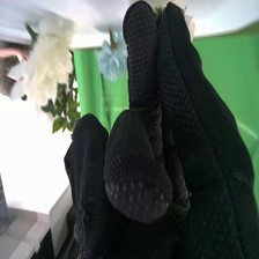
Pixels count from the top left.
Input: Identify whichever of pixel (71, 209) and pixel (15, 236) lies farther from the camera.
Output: Pixel (71, 209)
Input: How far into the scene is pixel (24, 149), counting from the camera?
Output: 8.4 ft
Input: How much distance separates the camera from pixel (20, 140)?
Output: 8.3 ft
